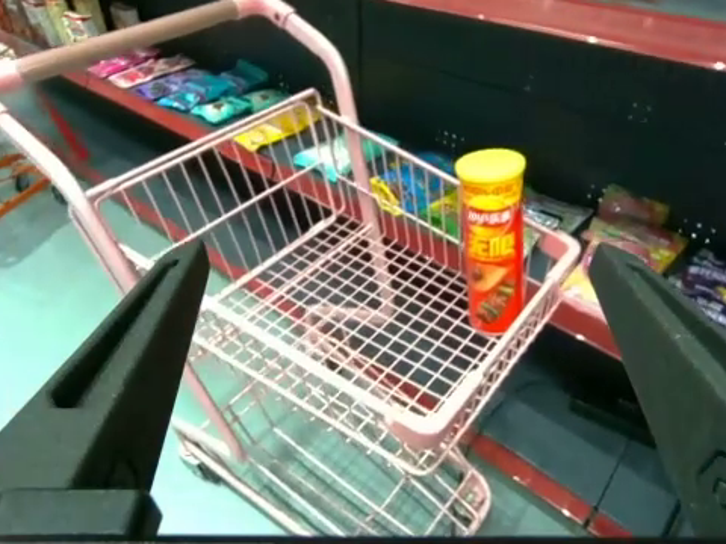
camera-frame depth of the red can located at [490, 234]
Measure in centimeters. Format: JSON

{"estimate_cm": 51.5}

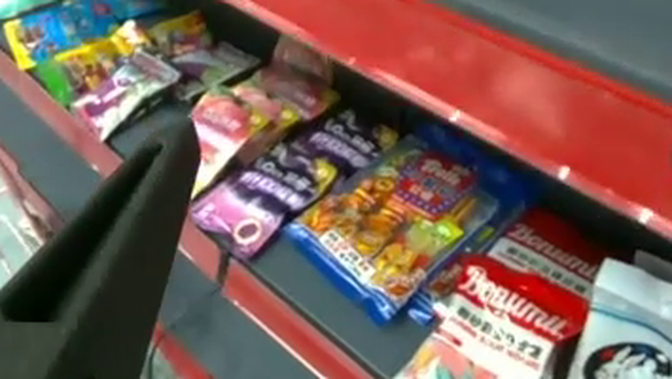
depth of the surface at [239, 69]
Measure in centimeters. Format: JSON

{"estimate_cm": 95.5}

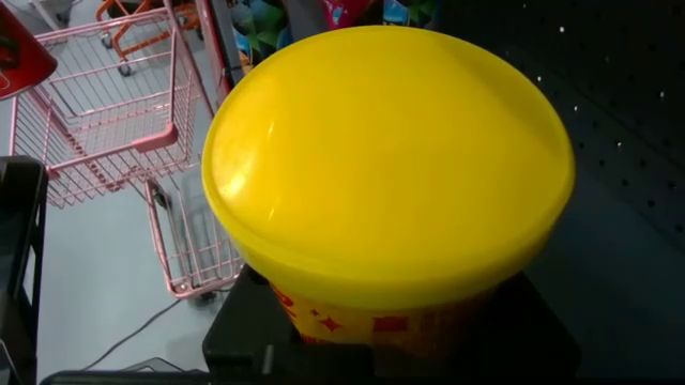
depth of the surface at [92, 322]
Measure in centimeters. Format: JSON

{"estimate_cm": 132.6}

